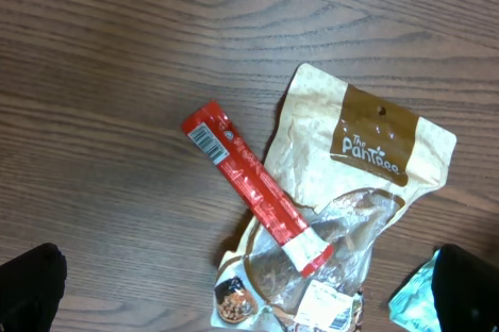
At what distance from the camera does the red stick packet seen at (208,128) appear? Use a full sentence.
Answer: The red stick packet has a depth from the camera of 11 in.
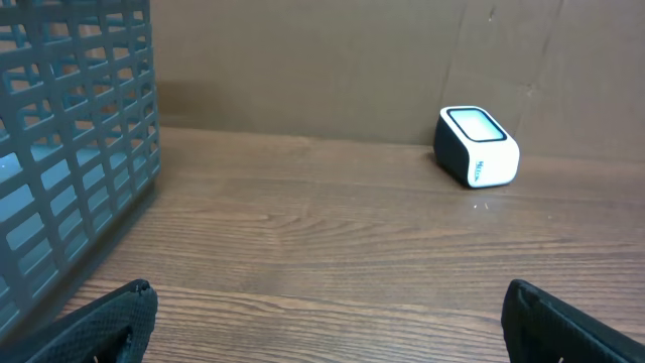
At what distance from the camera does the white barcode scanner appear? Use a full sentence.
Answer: The white barcode scanner has a depth from the camera of 18 in.
